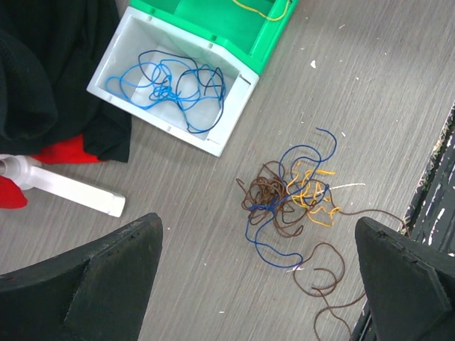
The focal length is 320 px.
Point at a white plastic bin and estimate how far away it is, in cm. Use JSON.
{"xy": [145, 33], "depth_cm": 43.4}
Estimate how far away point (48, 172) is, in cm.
47.1
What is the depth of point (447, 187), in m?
0.413
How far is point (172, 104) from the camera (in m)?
0.466
